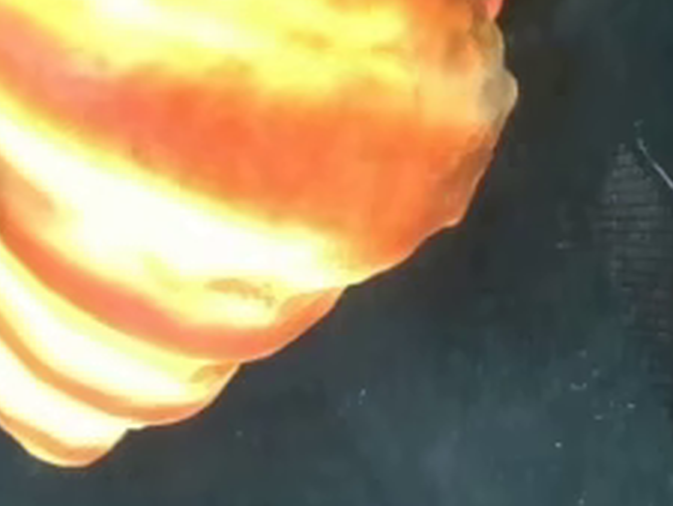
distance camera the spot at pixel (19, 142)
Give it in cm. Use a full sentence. The camera sees the spot at pixel (19, 142) at a depth of 10.9 centimetres.
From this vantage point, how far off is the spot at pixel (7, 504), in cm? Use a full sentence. The distance from the camera to the spot at pixel (7, 504) is 21.1 centimetres.
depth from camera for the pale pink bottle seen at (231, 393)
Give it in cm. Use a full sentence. No pale pink bottle in view, so I can't say.
